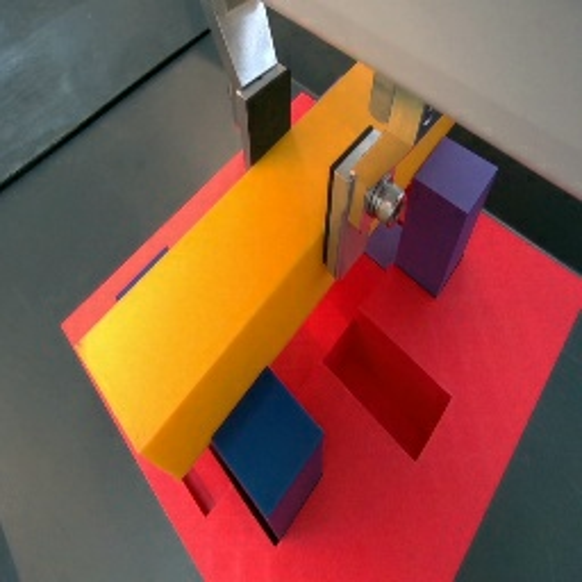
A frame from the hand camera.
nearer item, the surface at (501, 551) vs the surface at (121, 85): the surface at (501, 551)
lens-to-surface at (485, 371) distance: 0.19 m
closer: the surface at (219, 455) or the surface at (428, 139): the surface at (428, 139)
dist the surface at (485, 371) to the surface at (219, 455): 0.15 m
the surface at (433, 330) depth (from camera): 0.20 m
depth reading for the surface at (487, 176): 0.17 m
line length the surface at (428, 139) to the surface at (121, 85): 0.38 m
